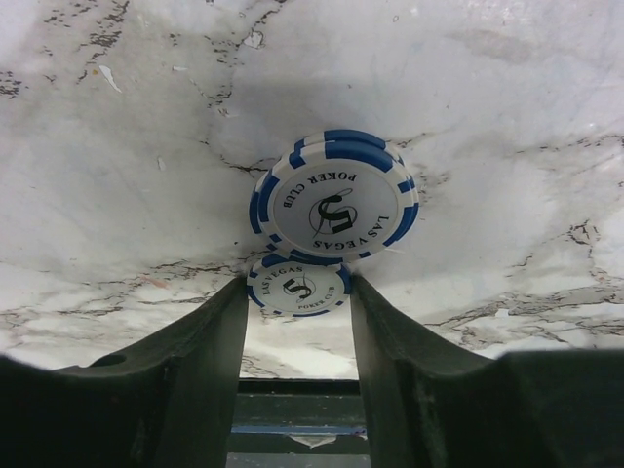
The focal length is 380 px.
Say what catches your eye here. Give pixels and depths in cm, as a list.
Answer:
- white-and-blue chip (295, 285): 14.4 cm

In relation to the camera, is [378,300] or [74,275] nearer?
[378,300]

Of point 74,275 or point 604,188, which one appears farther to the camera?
point 74,275

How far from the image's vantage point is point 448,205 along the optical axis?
119 millimetres

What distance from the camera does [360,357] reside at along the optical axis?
4.83 inches

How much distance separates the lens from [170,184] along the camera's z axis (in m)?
0.114

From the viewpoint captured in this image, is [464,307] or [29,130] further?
[464,307]

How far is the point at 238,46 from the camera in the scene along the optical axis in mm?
85

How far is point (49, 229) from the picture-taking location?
12.9 cm

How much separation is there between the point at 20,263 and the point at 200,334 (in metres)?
0.100

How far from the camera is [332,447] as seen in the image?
302 mm

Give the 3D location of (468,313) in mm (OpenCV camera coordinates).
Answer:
(67, 34, 165)

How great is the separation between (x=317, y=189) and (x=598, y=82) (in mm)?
71

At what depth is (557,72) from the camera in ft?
0.289

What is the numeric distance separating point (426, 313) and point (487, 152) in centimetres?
8.3

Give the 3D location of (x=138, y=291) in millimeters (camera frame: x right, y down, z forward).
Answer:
(-71, 22, 155)

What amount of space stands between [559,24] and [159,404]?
109 millimetres

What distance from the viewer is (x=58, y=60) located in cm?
8.7
